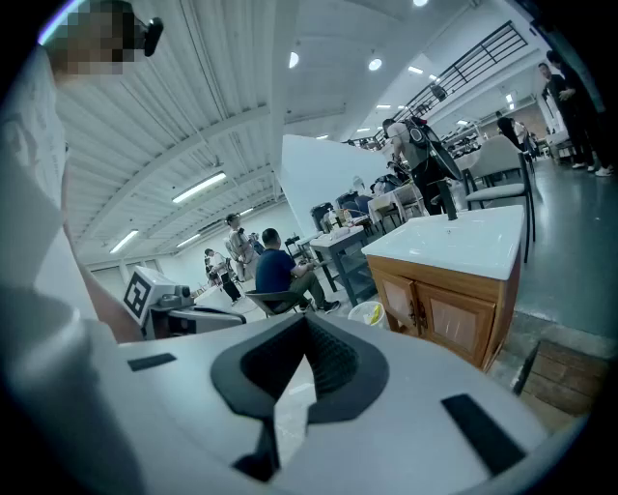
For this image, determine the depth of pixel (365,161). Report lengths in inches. approximately 169in
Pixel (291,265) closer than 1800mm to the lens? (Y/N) Y
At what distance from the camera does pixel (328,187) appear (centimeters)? approximately 386cm
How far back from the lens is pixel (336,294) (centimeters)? approximately 190cm
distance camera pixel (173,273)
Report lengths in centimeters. approximately 386cm
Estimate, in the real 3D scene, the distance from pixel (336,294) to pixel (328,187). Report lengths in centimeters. approximately 300cm
